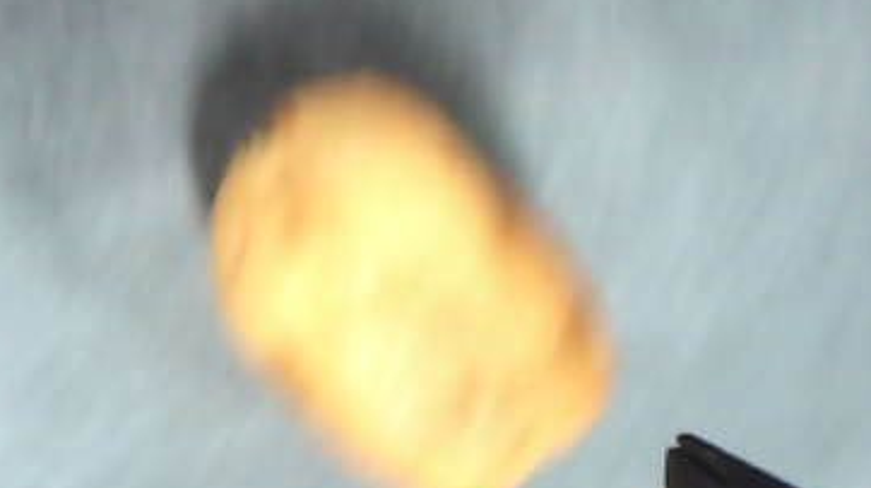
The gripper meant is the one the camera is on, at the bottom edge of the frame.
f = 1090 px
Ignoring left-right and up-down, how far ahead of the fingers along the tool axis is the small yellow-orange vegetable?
2.3 inches.
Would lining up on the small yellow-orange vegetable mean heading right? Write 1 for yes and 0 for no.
1
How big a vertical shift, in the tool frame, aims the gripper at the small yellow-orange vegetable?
Up: 0.1 inches.
